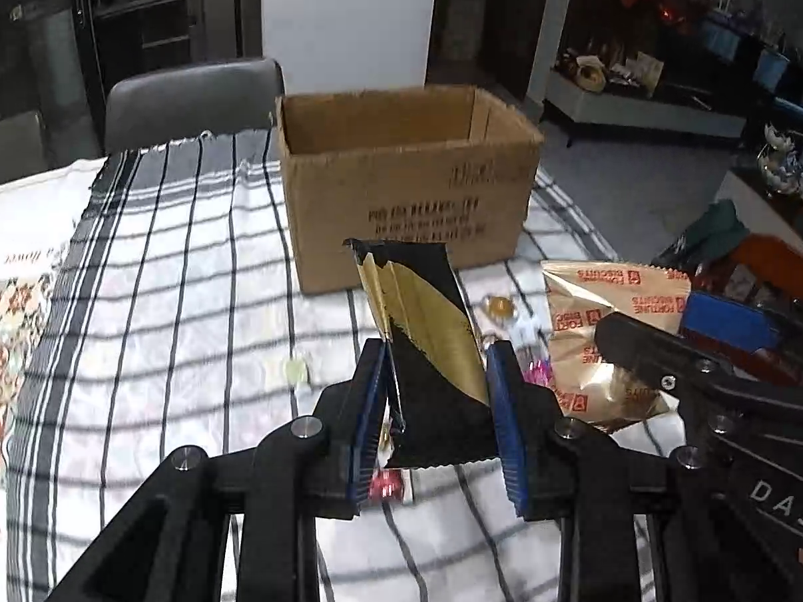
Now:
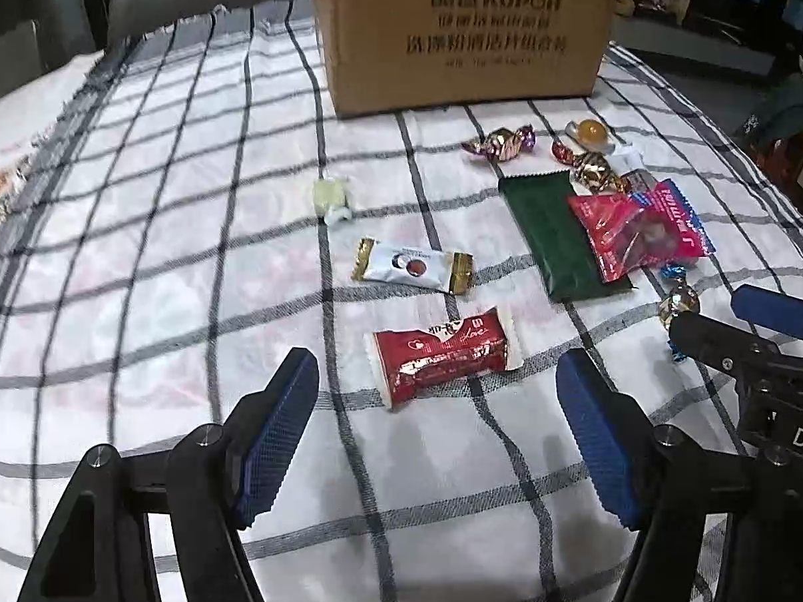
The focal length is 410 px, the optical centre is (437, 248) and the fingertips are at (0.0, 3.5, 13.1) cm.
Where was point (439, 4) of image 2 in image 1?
[375, 219]
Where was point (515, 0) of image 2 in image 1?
[438, 207]
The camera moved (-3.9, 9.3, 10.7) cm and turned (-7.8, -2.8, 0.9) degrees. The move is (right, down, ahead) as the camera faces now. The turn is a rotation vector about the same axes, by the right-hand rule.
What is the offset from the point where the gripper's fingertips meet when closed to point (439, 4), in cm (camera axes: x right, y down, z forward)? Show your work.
Match in image 1: (375, 219)
Lens distortion: too large to triangulate
Estimated depth ≈ 24.4 cm
Right of the camera ≈ 0.1 cm
Down from the camera ≈ -16.7 cm
From the fingertips = (right, down, depth) − fingertips = (0.1, -16.7, 24.4) − (0.0, 3.5, 13.1) = (0.1, -20.2, 11.3) cm
Between the fingers? no
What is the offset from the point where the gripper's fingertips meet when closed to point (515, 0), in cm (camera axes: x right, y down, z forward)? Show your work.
Match in image 1: (438, 207)
Lens distortion: too large to triangulate
Estimated depth ≈ 25.5 cm
Right of the camera ≈ 5.7 cm
Down from the camera ≈ -18.1 cm
From the fingertips = (right, down, depth) − fingertips = (5.7, -18.1, 25.5) − (0.0, 3.5, 13.1) = (5.7, -21.6, 12.4) cm
Between the fingers? no
